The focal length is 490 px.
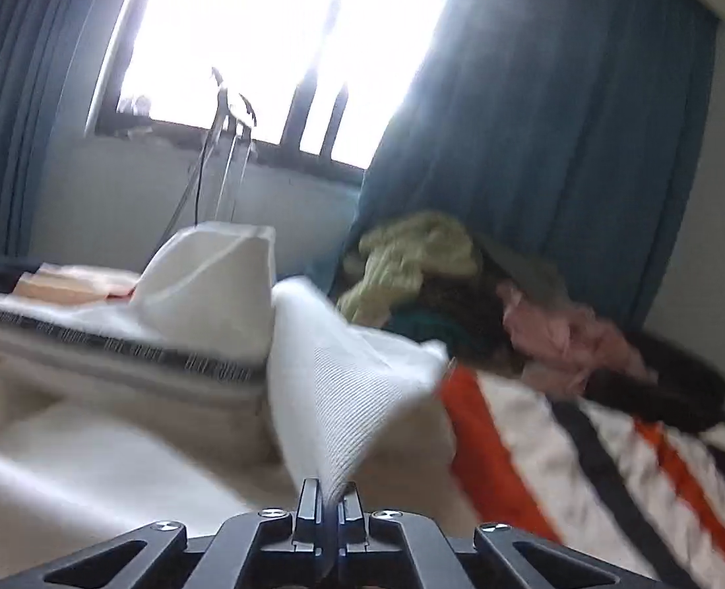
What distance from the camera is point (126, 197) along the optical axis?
1.638 metres

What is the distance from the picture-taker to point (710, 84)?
1667mm

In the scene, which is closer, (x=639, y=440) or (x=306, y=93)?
(x=639, y=440)

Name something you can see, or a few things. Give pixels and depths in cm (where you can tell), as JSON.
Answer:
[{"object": "bright window", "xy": [286, 28]}, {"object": "dark lettered band", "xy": [79, 337]}, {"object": "striped bed cover", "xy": [656, 476], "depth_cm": 50.2}]

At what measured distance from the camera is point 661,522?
0.400 meters

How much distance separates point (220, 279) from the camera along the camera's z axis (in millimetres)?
301

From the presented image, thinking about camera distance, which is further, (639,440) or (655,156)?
(655,156)

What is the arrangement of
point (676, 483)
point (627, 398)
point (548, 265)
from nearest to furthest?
point (676, 483), point (627, 398), point (548, 265)

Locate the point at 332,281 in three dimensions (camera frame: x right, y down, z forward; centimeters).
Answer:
(-9.0, -4.0, 146.9)

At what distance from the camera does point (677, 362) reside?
1566 mm

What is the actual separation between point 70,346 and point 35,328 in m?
0.033

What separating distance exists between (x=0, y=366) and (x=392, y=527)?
318mm

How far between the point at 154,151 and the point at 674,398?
6.067 feet

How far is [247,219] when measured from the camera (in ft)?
5.527

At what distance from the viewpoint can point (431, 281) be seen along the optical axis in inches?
52.34

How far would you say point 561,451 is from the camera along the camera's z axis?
496mm

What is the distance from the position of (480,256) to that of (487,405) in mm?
992

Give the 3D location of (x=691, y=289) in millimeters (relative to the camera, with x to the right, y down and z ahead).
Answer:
(1359, -76, 1709)
